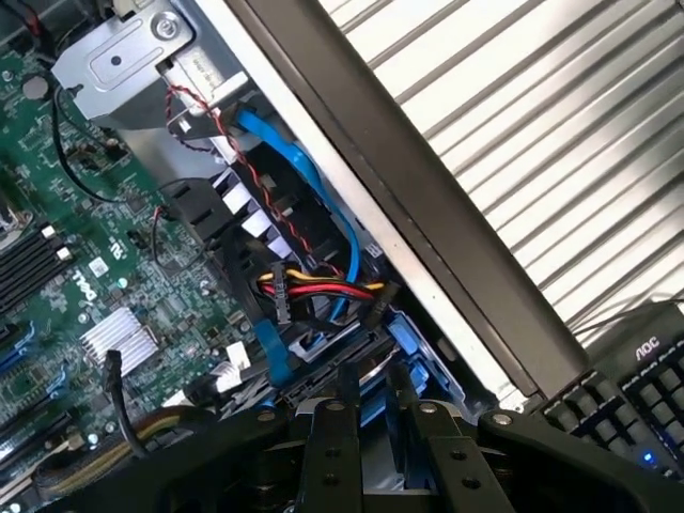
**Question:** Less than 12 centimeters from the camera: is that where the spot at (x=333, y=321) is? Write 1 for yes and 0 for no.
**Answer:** 0

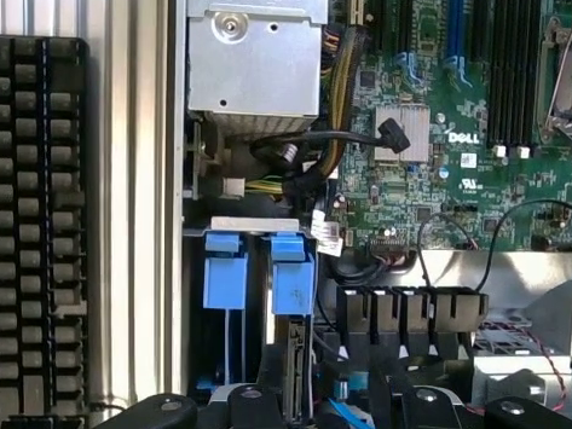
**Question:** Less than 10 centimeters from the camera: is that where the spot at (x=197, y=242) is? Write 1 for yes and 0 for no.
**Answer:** 0

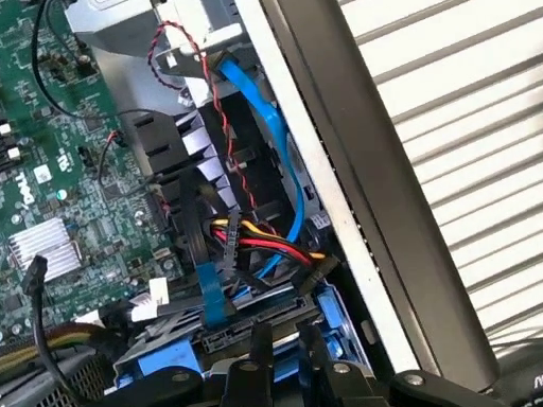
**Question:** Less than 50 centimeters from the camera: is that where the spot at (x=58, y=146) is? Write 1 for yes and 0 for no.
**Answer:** 1

